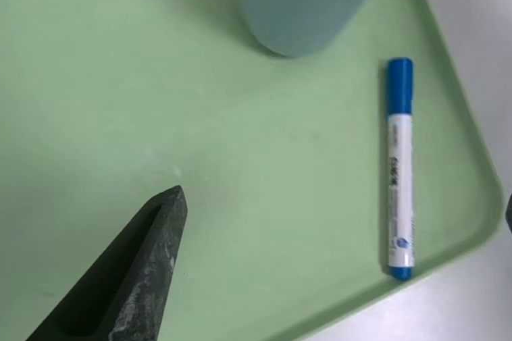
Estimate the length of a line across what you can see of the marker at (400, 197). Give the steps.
Physical size ~ 14.5 cm
Edge pixels: (399, 58), (401, 279)
Apparent size = sqrt((401 - 399)**2 + (279 - 58)**2) = 221 px
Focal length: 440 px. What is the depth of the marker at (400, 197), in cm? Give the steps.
Depth = focal length * physical size / apparent size = 440 * 14.5 / 221 = 28.9 cm
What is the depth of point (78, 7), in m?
0.254
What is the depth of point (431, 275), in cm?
30.4
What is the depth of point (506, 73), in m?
0.324
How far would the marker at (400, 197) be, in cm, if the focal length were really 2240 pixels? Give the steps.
Depth = focal length * physical size / apparent size = 2240 * 14.5 / 221 = 147.0 cm
